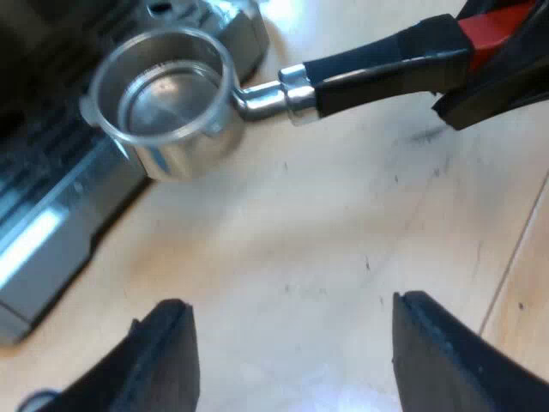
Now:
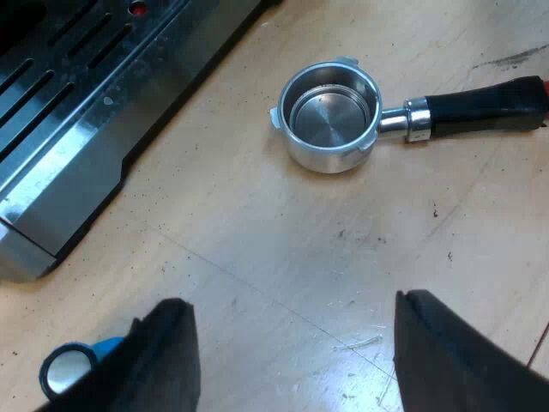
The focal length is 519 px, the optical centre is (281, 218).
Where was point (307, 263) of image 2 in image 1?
[256, 315]
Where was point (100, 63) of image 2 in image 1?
[72, 155]
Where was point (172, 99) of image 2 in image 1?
[135, 182]
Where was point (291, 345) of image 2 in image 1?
[243, 389]
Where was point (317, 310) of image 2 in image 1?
[266, 356]
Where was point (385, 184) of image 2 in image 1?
[322, 243]
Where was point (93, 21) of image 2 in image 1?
[66, 121]
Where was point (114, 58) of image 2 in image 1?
[84, 151]
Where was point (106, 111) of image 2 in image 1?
[76, 194]
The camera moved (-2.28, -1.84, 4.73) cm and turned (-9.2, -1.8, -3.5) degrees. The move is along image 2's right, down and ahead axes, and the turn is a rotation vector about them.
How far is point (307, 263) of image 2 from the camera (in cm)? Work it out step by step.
In image 1: (256, 315)
Lens distortion: small
Without the rotation = (256, 315) rotated by (9.2, 1.8, 3.5) degrees = (269, 229)
Shift in x = 269 - 307 = -38 px
Pixels from centre = 269 - 281 = -12 px
Depth = (focal length * move right - pixels from centre * move ahead) / shift = (519 * (-2.28) - (-12) * 4.73) / (-38) = (-1183.32 - (-56.76)) / (-38) = -1126.56 / (-38) = 29.6 cm
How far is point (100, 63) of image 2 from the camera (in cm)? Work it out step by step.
In image 1: (72, 155)
Lens distortion: small
Without the rotation = (72, 155) rotated by (9.2, 1.8, 3.5) degrees = (91, 57)
Shift in x = 91 - 100 = -9 px, too small to triangulate
Estimated depth ≈ 29.2 cm
